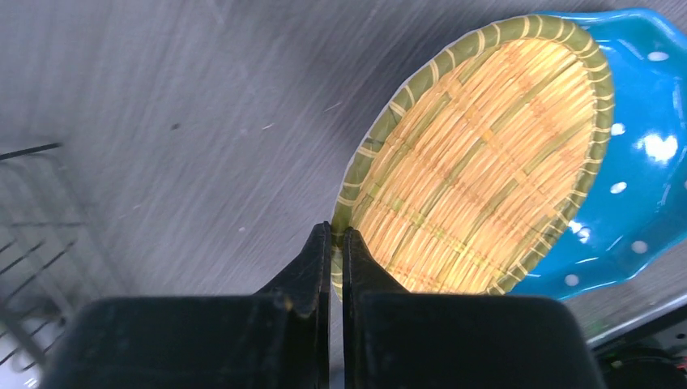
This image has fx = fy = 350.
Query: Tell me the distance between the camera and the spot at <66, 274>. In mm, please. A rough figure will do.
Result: From the viewpoint of this photo, the spot at <66, 274> is 346 millimetres away.
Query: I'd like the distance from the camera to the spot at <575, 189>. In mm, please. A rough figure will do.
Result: Judging by eye, the spot at <575, 189> is 207 millimetres from the camera.
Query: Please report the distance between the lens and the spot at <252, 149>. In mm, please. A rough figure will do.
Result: The z-distance from the camera to the spot at <252, 149> is 251 millimetres.
